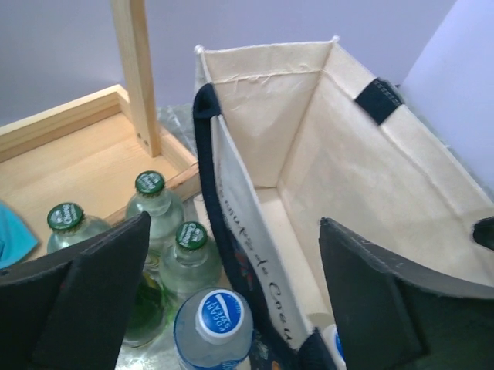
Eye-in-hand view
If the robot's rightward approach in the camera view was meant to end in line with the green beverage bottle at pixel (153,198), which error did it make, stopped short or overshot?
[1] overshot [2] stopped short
[1] overshot
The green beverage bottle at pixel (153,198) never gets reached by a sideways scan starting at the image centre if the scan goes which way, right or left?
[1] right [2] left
[1] right
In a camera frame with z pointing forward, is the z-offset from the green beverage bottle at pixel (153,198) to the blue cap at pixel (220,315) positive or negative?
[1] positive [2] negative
[2] negative
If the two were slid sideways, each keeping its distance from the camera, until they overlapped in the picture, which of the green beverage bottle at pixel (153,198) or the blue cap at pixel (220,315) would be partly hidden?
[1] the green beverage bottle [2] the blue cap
[1] the green beverage bottle
